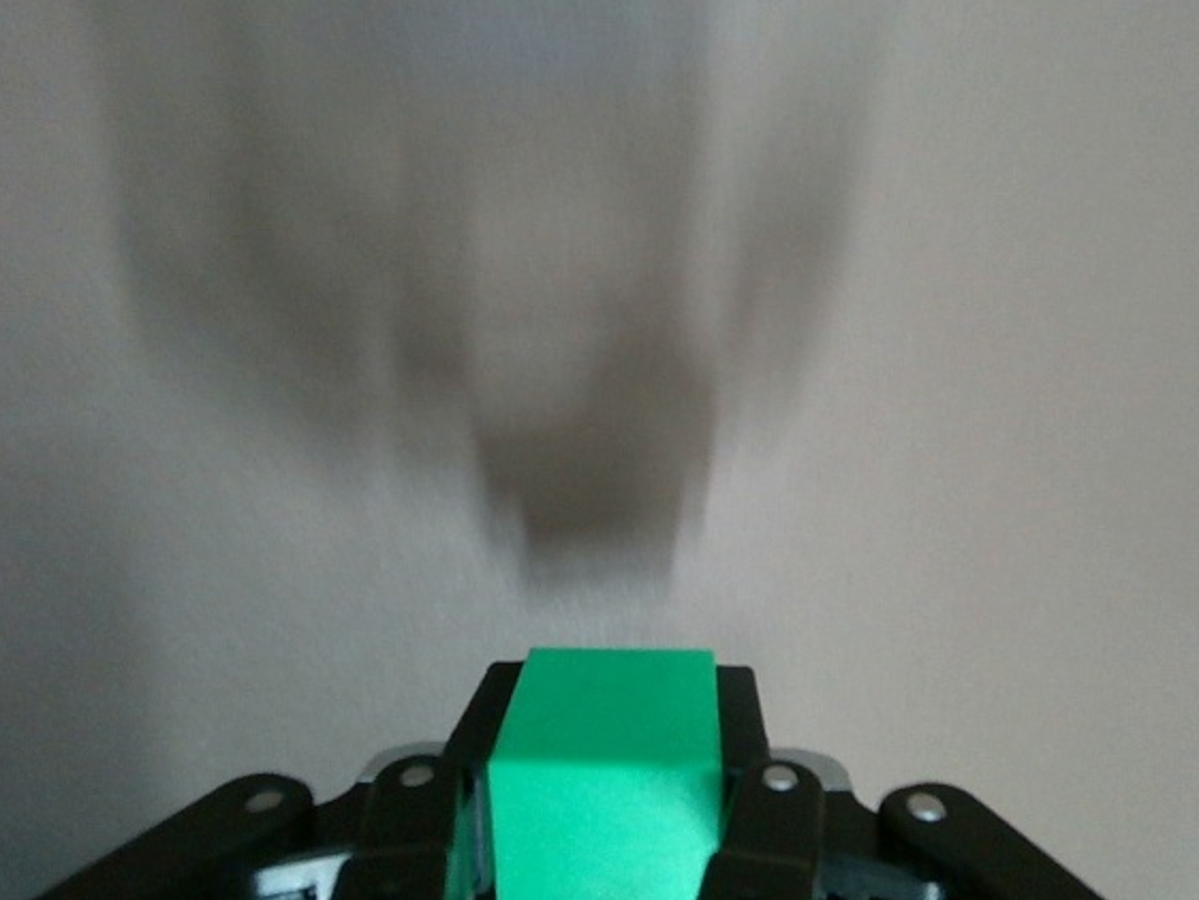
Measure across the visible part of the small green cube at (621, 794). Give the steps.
Actual size ≈ 3.4 cm
Edge pixels: (486, 794), (721, 794)
Apparent size = 721 - 486 = 235 px
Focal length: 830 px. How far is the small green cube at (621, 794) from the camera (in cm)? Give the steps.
Distance from the camera = focal length × actual size / apparent size = 830 × 3.4 / 235 = 12.0 cm
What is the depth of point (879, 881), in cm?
10.5
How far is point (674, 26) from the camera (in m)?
0.15
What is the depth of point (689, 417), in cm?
18.0
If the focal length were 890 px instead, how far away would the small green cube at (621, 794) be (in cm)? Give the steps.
Distance from the camera = focal length × actual size / apparent size = 890 × 3.4 / 235 = 12.9 cm
